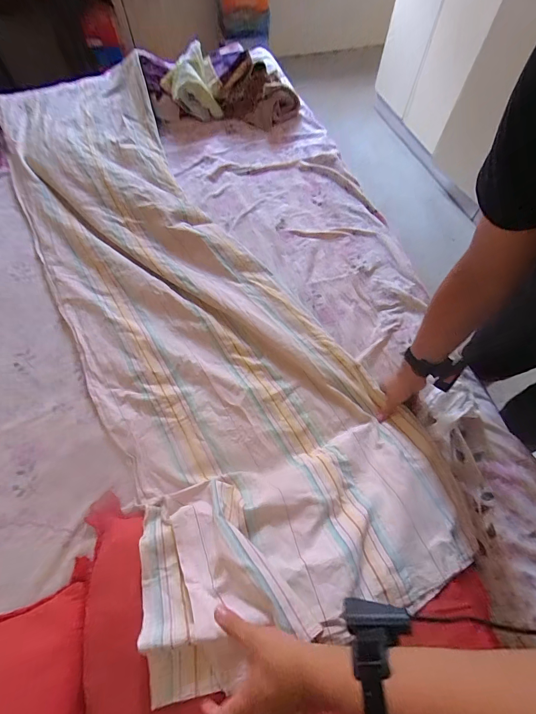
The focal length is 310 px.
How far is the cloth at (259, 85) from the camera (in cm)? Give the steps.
Endpoints: (218, 100), (299, 100)
Actual span ≈ 25.5 cm
Apparent span = 299 - 218 = 81 px
Depth = focal length * actual span / apparent span = 310 * 25.5 / 81 = 97.6 cm
